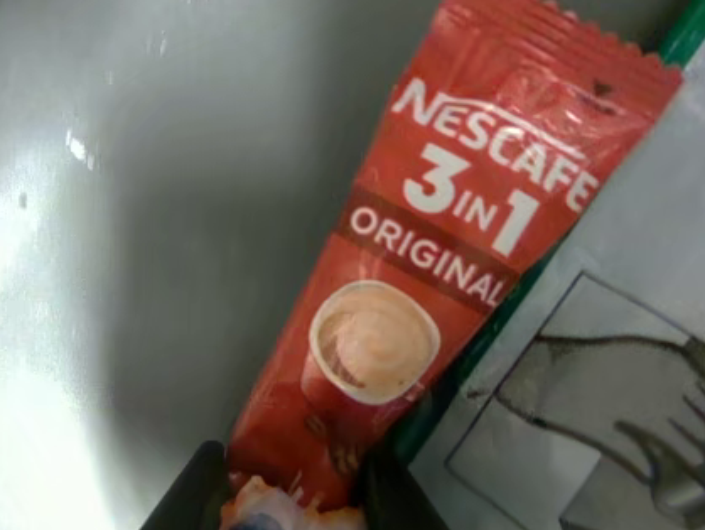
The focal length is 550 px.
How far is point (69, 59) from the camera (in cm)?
9.4
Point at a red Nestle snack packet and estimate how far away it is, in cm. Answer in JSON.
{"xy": [530, 100], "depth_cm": 6.3}
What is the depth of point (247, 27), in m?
0.092
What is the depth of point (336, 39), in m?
0.090
